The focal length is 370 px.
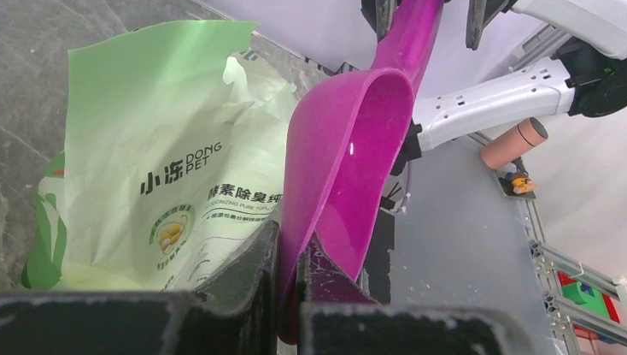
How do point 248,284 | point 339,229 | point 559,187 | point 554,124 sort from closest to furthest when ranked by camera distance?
point 248,284 → point 339,229 → point 554,124 → point 559,187

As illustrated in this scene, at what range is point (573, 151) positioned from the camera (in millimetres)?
1264

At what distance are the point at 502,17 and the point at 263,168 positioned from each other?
0.648 meters

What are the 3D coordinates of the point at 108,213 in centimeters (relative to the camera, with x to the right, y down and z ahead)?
(-10.0, 1.7, 17.7)

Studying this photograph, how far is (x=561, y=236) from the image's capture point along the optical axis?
5.244 feet

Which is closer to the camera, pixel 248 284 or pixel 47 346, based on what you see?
pixel 47 346

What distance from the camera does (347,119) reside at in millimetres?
124

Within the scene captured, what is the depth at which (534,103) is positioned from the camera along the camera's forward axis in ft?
1.540

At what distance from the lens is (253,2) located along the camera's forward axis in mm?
710

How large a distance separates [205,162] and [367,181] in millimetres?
127

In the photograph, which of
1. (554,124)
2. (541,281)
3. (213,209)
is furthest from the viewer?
(554,124)

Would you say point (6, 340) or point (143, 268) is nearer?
point (6, 340)

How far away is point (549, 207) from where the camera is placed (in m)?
1.494

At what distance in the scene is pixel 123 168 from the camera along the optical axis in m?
0.180

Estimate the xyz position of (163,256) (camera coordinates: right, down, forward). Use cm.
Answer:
(-10.1, 5.3, 24.5)

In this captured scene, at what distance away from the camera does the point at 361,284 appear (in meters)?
0.518

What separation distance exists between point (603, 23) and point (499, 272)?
1.529 ft

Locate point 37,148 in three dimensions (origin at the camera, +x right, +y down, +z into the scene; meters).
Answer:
(-0.304, -0.032, 0.397)

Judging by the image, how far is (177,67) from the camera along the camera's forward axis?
182mm

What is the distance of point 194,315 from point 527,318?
2.597 ft

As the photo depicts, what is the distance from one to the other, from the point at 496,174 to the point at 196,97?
84.9 centimetres

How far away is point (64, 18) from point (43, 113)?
167mm
